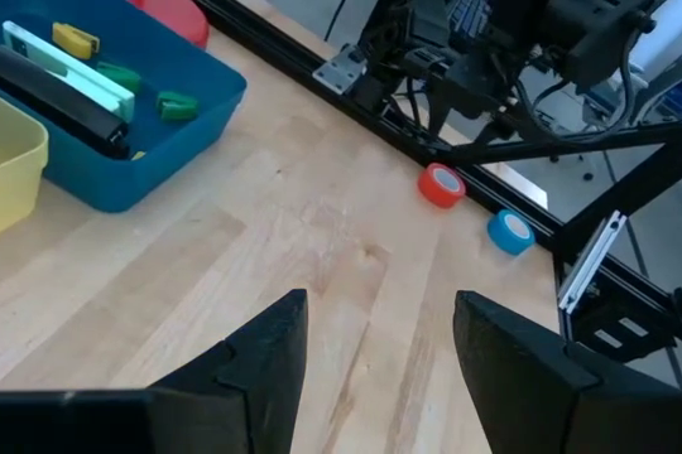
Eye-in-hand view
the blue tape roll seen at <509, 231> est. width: 6 cm
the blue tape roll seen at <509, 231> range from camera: 54 cm
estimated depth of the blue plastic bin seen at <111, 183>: 29 cm
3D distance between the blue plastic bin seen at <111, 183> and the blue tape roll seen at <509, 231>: 47 cm
